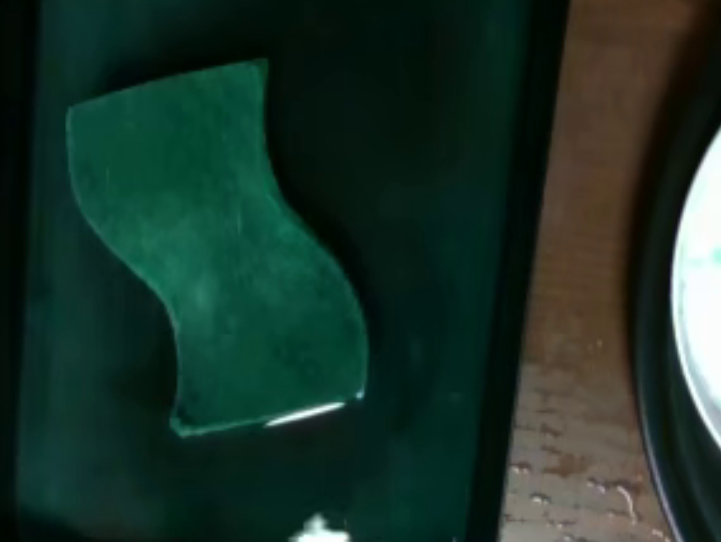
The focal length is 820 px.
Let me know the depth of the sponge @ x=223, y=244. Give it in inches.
10.8
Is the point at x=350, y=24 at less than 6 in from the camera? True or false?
false
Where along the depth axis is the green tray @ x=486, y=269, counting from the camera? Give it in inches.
11.6
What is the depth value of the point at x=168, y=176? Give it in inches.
10.8
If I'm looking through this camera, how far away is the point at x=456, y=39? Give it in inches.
11.5
